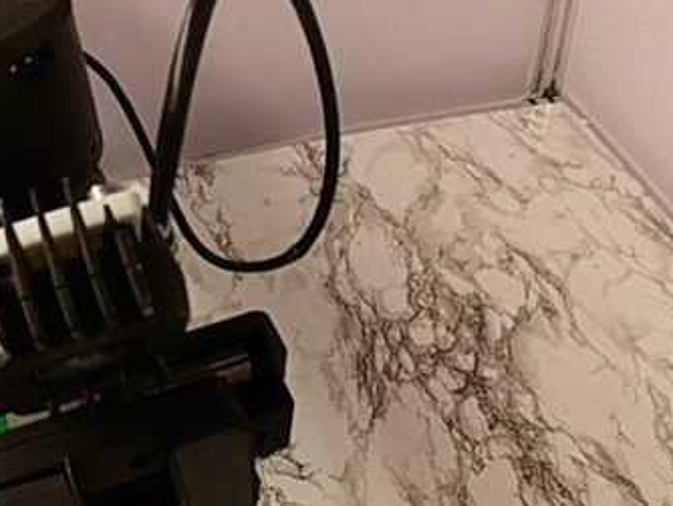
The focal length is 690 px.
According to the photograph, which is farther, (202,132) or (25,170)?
(202,132)

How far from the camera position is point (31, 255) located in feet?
0.314

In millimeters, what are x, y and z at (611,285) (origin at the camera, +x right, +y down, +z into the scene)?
(269, 26, 646)

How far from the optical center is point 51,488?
0.141 metres

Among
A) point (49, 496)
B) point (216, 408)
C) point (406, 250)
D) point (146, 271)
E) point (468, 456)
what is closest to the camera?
point (146, 271)

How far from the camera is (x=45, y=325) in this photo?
0.296ft

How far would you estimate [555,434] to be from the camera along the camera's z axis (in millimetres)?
529

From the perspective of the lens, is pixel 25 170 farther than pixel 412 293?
No

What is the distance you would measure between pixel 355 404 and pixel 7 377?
0.467m

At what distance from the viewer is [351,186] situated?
0.731m

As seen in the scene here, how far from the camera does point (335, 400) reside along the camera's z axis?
544 millimetres

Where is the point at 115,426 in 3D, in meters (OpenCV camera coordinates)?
(-0.052, 0.041, 0.155)

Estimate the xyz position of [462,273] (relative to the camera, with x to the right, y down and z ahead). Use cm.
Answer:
(11.8, 1.7, 64.8)

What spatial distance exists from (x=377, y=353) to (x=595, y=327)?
8.15 inches

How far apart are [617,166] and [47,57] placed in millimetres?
740

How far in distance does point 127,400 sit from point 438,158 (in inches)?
25.59

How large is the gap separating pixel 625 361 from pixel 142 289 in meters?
0.574

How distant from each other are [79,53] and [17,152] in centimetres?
3.5

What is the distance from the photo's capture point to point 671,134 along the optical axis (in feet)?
2.409

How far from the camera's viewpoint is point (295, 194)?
721 mm

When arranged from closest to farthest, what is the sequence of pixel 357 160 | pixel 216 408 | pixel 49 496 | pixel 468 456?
pixel 49 496, pixel 216 408, pixel 468 456, pixel 357 160

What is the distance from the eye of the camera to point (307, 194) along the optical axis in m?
0.722
